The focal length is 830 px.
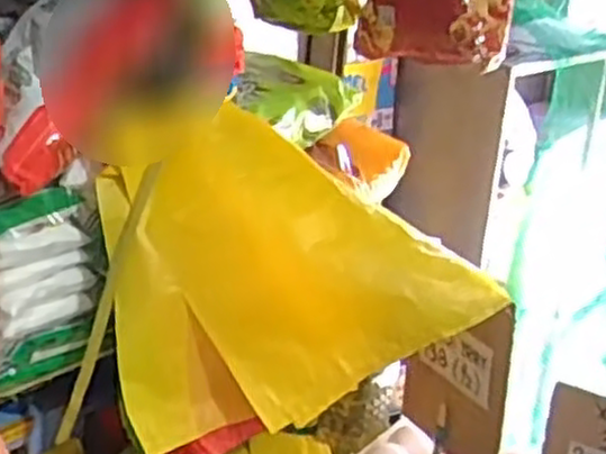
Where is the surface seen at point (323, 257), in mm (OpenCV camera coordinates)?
(18, 27, 728)

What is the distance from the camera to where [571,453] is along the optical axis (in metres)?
0.75

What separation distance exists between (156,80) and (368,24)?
0.730ft

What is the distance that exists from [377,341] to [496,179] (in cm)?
96.0

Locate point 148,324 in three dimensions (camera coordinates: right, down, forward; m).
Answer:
(-0.136, 0.085, 0.739)

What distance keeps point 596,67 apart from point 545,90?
24.6 centimetres

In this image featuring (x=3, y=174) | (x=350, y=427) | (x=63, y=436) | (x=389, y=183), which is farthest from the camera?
(x=389, y=183)

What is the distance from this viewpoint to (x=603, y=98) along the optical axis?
210.1 cm

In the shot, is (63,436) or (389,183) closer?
(63,436)

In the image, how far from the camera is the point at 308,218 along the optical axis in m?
0.73

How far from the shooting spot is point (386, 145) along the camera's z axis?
107.3cm

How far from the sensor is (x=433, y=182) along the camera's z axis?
1.68 meters

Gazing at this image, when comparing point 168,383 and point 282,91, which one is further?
point 282,91

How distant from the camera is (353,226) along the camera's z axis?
732 millimetres

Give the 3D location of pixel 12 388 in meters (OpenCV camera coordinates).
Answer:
(-0.263, 0.146, 0.761)

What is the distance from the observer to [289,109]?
93.9cm

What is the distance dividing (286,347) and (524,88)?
1.33 m

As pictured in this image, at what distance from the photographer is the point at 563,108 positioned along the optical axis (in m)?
1.89

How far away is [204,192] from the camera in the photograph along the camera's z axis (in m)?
0.74

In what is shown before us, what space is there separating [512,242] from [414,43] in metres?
1.32

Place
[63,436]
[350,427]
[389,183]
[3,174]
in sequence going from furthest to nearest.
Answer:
[389,183] > [350,427] > [63,436] > [3,174]

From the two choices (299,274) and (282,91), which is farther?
(282,91)

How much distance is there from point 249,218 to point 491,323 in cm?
23.4
